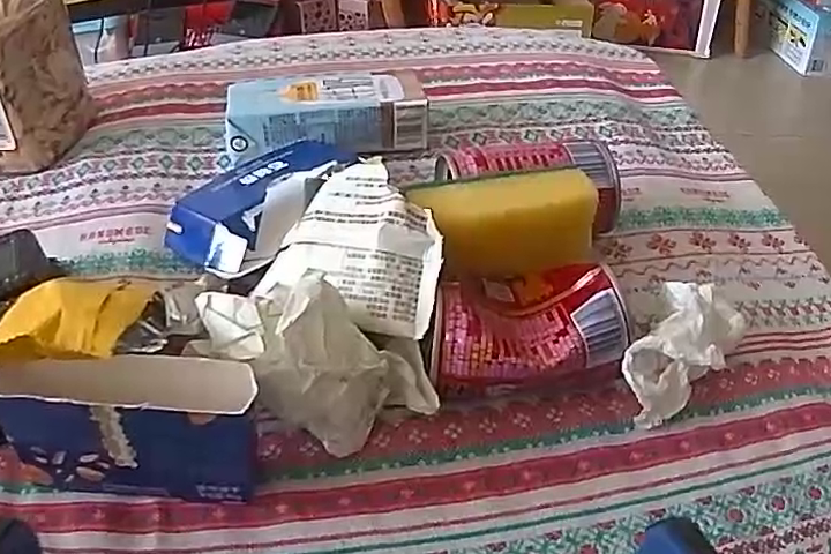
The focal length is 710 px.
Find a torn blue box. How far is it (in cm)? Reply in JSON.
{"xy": [126, 429], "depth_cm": 23.2}
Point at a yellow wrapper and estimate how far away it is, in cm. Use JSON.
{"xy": [68, 315], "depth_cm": 23.4}
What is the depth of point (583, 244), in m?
0.308
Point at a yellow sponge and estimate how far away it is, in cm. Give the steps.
Position in the image: (510, 216)
Opposite edges: (500, 176), (512, 277)
Span in pixels = √((512 − 500)² + (277 − 176)²) = 102 px
Physical span ≈ 4.5 cm
Depth = focal length × physical span ÷ span in pixels = 710 × 4.5 ÷ 102 = 31.3 cm
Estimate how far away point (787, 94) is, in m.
1.184
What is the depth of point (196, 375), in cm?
23.3
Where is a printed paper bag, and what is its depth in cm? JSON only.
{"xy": [369, 246], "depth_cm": 28.3}
